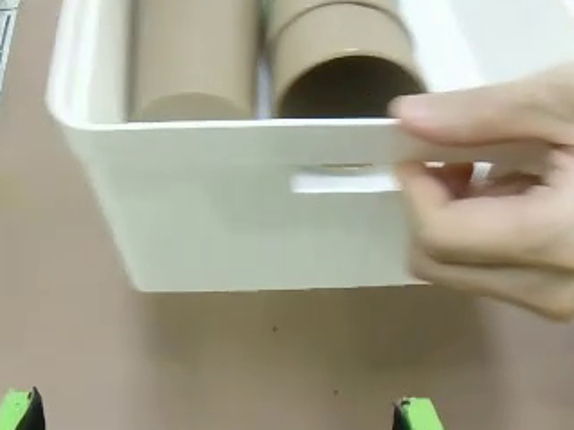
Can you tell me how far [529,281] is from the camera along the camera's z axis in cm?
21.0

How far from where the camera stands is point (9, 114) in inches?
25.25

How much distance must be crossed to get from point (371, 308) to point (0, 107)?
44.4 centimetres

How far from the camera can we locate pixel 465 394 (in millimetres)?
506

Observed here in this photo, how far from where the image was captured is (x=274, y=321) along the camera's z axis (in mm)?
533

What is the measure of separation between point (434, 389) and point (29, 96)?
20.09 inches

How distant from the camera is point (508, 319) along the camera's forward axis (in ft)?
1.78

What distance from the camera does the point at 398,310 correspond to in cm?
54.3

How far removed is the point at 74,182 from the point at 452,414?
405 mm

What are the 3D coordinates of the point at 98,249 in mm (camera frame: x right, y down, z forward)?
(-169, 31, 560)

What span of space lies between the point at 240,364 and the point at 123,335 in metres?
0.10

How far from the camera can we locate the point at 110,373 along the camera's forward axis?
0.50m

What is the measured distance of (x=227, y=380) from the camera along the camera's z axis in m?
0.50

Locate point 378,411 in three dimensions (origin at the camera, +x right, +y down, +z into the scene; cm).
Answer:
(7.7, 15.5, 49.6)

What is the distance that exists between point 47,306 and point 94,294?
43 mm

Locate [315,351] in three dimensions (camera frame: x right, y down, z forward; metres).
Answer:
(0.025, 0.112, 0.520)

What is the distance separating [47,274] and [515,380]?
0.42 metres

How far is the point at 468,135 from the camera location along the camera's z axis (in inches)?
8.06
